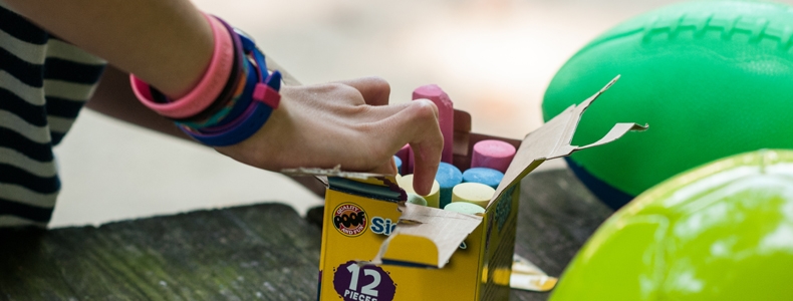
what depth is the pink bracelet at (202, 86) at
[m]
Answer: 0.537 m
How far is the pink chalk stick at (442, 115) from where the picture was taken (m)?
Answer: 0.688 m
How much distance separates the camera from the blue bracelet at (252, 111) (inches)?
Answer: 21.6 in
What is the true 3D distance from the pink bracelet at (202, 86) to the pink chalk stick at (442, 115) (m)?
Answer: 0.195 m
